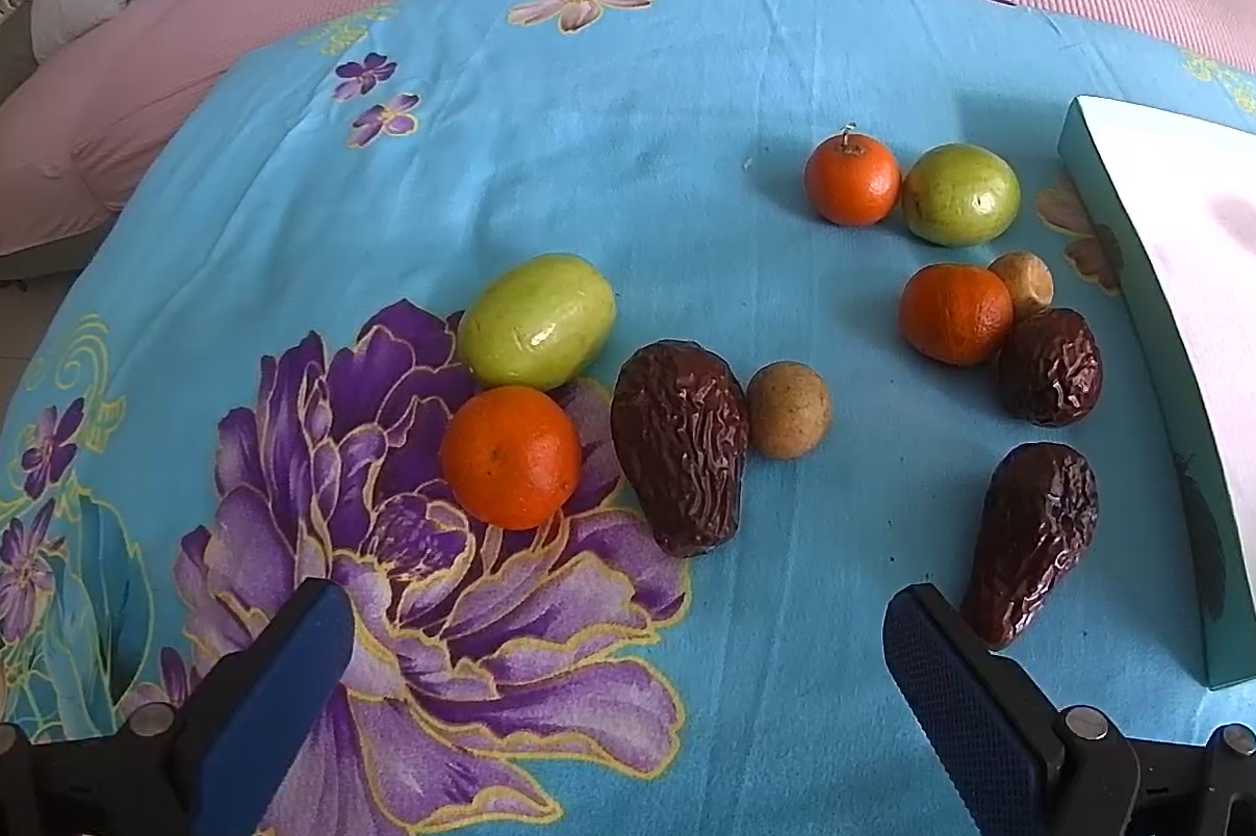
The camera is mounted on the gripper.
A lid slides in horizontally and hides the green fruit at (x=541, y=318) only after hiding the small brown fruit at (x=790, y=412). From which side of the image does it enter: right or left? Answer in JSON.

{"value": "right"}

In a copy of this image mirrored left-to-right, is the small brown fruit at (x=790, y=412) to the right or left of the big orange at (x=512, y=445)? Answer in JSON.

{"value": "left"}

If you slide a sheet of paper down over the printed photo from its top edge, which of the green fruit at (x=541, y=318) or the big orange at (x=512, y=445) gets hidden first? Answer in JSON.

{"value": "the green fruit"}

